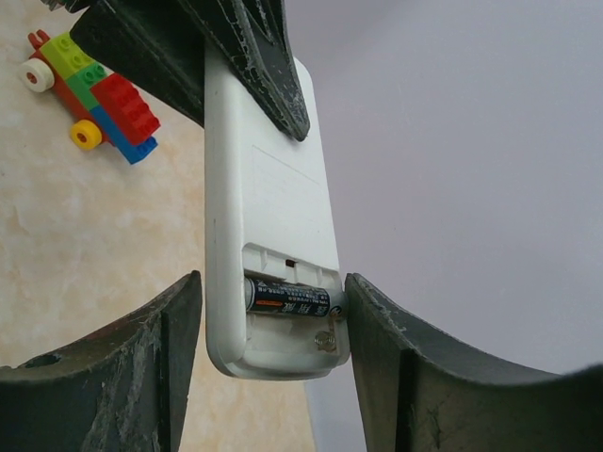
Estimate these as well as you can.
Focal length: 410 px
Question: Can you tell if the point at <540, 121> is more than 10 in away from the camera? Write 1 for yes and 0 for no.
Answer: 1

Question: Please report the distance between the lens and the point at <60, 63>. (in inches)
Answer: 13.9 in

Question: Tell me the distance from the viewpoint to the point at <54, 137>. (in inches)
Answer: 14.7 in

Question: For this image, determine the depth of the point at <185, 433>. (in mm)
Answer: 429 mm

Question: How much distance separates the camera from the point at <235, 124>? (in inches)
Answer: 5.0 in

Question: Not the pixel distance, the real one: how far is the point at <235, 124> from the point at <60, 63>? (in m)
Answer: 0.320 m

